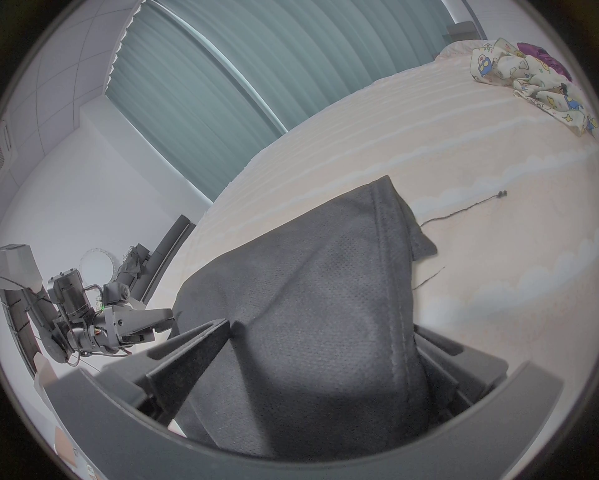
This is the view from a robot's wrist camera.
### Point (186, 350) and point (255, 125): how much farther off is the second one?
121.4 cm

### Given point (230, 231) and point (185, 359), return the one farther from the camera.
point (230, 231)

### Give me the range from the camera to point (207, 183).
193.0 cm

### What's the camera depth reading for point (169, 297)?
33.5 cm

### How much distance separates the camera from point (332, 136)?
31.9 cm

